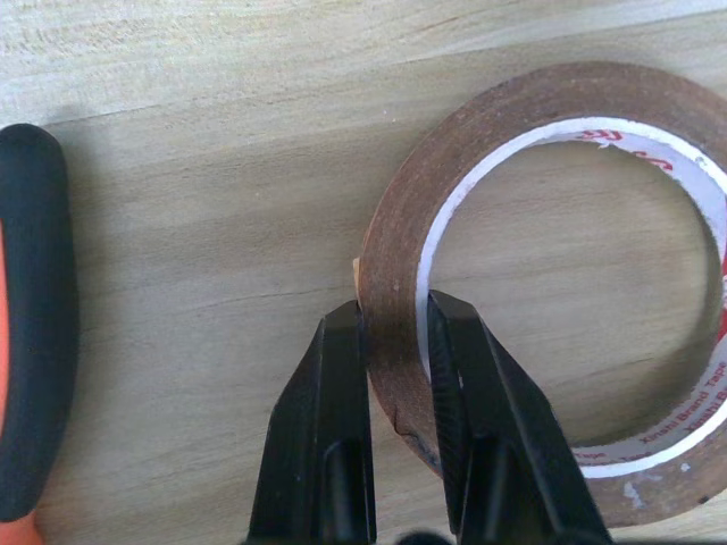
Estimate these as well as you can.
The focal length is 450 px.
Q: Depth to pixel (407, 450), please. A rough figure will do. Reply in plain English.
A: Its depth is about 11 centimeters.
Q: Determine whether pixel (342, 91) is positioned at a distance of less than 20 centimeters from the camera.
A: Yep
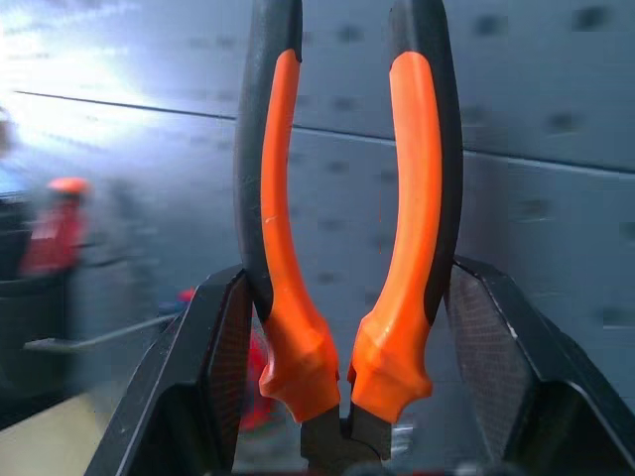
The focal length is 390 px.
Q: Depth to pixel (410, 58), please. A rough figure will do. Reply in plain English.
A: Its depth is about 8 centimeters.
Q: Determine whether pixel (281, 151) is positioned at a distance of less than 20 centimeters from the camera.
A: Yep
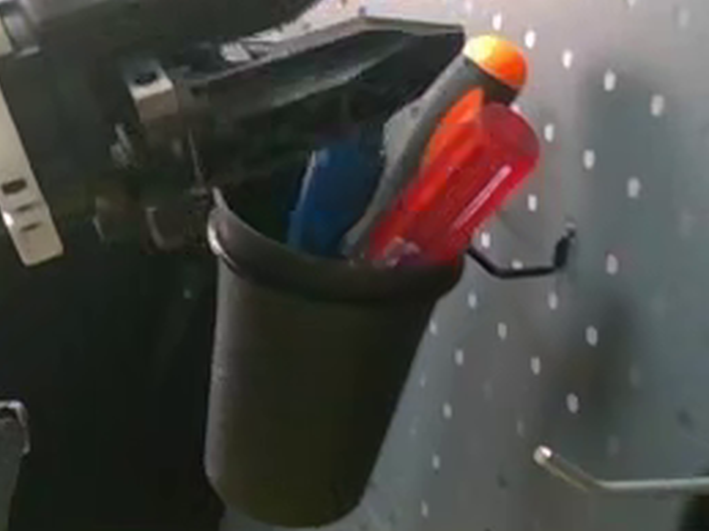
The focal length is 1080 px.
Q: Depth to pixel (655, 392), please. A rough figure will do. Reply in plain English.
A: Its depth is about 33 centimeters.
Q: Determine whether pixel (78, 220) is positioned at a distance of less than 54 centimeters from the camera.
A: Yep
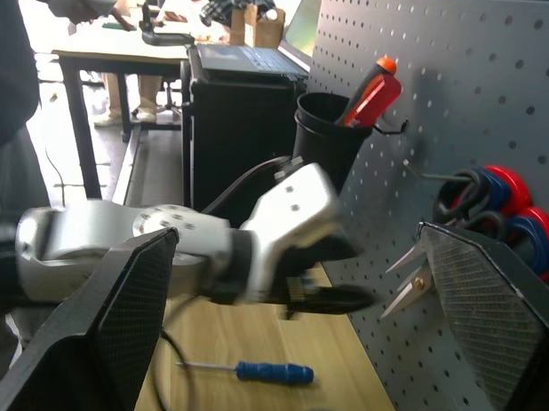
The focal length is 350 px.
Q: Depth to pixel (363, 393), please. A rough figure will do. Reply in plain English.
A: Its depth is about 39 centimeters.
Q: Determine whether pixel (105, 391) is positioned at a distance of less than 4 centimeters from the camera.
A: Nope
